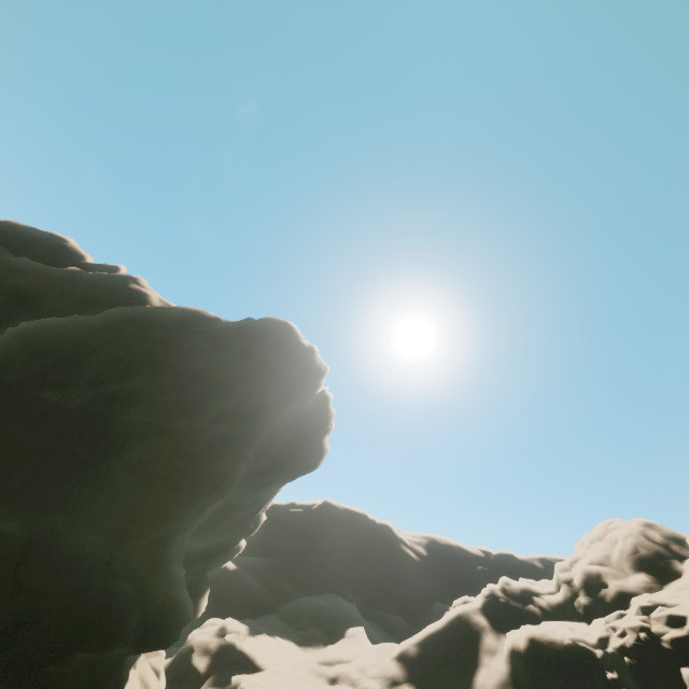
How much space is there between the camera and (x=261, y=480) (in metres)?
23.3

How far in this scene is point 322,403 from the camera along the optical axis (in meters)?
29.5

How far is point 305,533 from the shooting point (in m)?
47.2

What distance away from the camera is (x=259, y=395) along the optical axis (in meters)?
18.9

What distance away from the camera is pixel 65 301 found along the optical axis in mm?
22391

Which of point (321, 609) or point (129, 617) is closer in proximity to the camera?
point (129, 617)

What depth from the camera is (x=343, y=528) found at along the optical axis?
158ft

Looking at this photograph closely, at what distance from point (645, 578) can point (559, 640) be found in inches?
320

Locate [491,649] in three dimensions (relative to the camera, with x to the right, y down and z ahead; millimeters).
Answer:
(10537, 21885, 24703)

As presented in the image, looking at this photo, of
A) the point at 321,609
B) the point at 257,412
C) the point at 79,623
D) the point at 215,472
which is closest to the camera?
the point at 79,623

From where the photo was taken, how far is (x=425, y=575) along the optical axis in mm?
48344

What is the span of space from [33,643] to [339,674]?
2212 centimetres

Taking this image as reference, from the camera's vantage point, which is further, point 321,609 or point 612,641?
point 321,609

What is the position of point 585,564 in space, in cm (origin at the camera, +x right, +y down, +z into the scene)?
(1922, 1758, 2752)

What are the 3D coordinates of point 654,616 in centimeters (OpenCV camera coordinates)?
(1606, 1410, 1788)

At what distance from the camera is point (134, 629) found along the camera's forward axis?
10984 mm

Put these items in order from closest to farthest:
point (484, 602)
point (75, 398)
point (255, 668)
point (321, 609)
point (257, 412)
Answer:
point (75, 398) < point (257, 412) < point (255, 668) < point (484, 602) < point (321, 609)

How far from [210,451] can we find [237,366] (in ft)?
14.3

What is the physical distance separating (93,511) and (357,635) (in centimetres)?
2746

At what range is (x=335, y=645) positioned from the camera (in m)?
28.2

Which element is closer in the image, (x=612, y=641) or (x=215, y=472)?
(x=215, y=472)

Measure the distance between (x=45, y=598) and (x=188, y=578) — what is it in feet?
61.8

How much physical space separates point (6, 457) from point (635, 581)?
3646 centimetres
